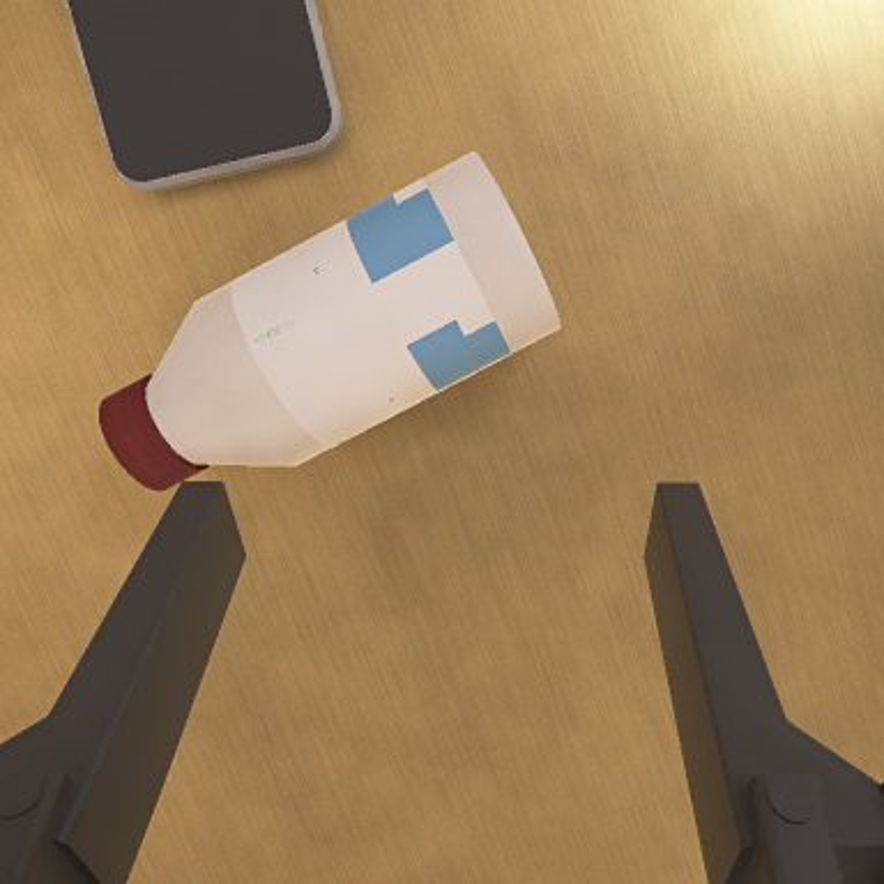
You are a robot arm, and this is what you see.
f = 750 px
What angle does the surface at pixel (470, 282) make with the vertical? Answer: 78 deg
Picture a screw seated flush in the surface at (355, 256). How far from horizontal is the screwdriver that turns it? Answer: 59 deg
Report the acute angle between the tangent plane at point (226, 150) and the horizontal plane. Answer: 1 deg
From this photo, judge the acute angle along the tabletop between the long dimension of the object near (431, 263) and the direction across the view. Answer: 28 deg
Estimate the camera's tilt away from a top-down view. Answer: 9 deg
